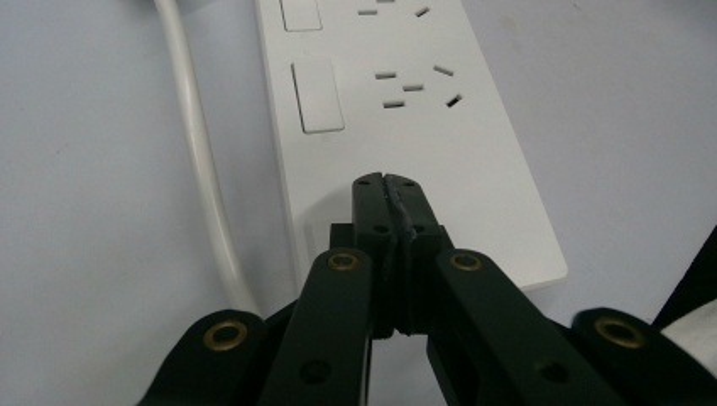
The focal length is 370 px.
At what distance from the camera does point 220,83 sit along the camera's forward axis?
0.151 m

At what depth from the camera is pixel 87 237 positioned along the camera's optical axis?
0.399ft

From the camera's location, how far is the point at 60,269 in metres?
0.117

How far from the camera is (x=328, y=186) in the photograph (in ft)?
0.369

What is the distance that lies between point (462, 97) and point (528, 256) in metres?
0.060

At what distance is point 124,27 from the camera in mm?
154

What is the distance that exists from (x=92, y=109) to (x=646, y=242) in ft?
0.760

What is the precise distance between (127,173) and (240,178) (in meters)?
0.040

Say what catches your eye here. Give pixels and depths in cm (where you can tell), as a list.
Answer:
- power strip (472, 170): 12.0 cm
- white cord (198, 159)

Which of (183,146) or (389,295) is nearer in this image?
(389,295)

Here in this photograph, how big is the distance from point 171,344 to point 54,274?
0.044 meters

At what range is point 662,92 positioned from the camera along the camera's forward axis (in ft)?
0.628

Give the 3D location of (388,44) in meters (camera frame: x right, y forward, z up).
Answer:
(0.011, 0.136, 0.059)

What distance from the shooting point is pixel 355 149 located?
0.118 metres

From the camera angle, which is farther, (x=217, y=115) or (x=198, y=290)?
(x=217, y=115)

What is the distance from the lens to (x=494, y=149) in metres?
0.124

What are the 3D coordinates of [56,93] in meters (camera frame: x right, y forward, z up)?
(-0.115, 0.138, 0.042)
